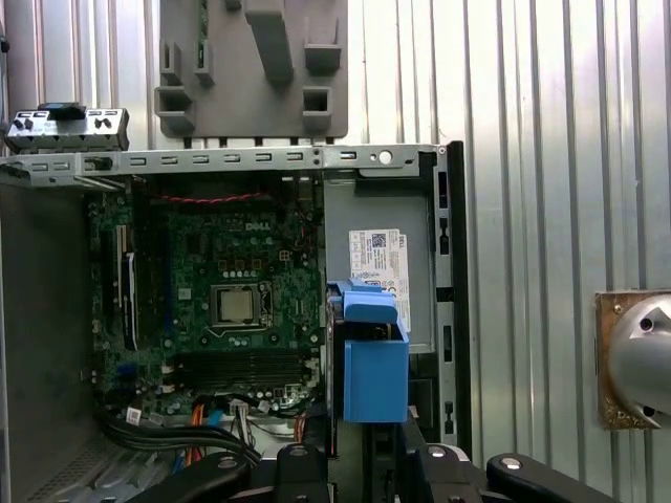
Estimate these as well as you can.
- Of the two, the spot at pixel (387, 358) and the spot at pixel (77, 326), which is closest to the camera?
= spot at pixel (387, 358)
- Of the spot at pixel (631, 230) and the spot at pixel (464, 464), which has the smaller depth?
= spot at pixel (464, 464)
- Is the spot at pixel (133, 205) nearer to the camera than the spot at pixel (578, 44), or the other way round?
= spot at pixel (133, 205)
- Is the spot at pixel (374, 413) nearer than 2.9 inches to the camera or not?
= Nope
